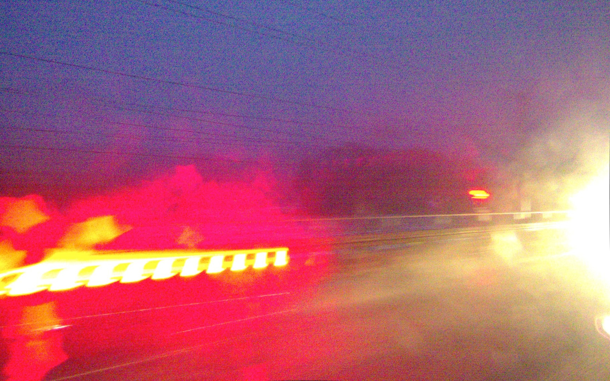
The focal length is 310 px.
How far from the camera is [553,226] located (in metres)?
13.0

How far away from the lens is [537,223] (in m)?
11.9

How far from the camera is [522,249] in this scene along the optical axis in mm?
9782

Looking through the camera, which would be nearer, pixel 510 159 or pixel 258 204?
pixel 258 204

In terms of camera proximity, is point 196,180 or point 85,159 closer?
point 85,159

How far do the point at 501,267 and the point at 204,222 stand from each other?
22.8 ft

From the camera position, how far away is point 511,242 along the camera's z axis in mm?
10190

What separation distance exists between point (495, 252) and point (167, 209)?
30.1 feet

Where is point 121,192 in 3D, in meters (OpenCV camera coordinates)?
(-1.15, 0.00, 1.93)

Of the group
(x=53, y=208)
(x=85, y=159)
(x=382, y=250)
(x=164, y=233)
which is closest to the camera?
(x=85, y=159)

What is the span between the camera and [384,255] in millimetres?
8211

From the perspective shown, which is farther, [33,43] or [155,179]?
[155,179]

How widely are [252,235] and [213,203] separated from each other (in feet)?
1.24

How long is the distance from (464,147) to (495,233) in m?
5.71

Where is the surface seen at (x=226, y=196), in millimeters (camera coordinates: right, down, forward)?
(-627, 29, 2429)

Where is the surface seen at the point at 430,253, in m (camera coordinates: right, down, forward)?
(3.30, 1.58, 8.40)

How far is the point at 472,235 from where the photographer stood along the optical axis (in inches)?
414

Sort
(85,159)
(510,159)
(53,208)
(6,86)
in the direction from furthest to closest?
1. (510,159)
2. (53,208)
3. (85,159)
4. (6,86)

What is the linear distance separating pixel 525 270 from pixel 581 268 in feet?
4.07

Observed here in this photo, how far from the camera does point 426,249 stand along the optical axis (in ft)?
29.0

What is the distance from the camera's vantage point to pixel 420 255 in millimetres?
8132

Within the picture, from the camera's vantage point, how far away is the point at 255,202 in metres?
2.57

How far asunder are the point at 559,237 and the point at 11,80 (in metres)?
14.8
